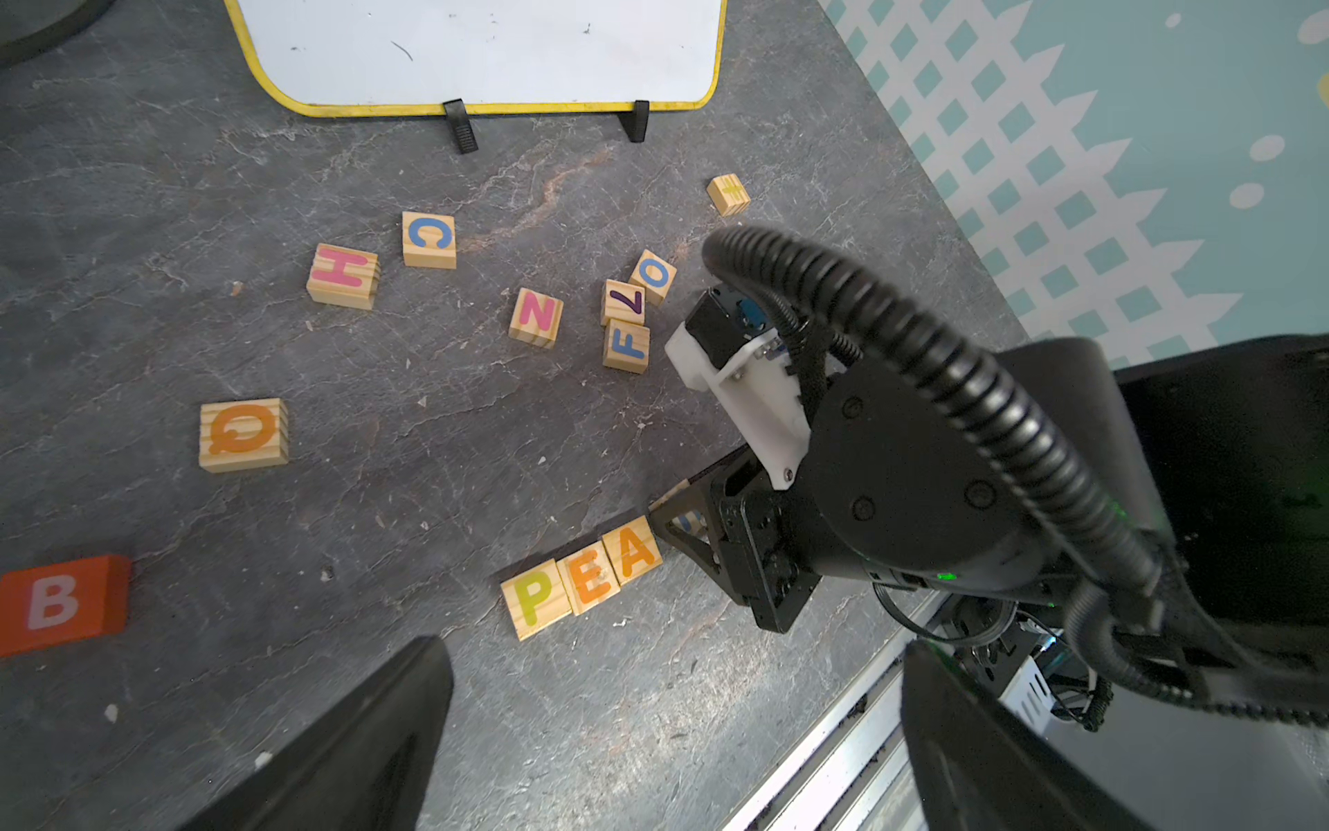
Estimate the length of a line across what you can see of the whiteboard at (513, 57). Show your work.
Real span ≈ 34.4 cm
Opposite edges: (246, 57), (718, 57)
Span in pixels = 718 - 246 = 472 px
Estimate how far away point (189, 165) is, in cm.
26.8
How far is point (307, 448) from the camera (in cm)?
24.6
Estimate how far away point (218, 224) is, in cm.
26.4
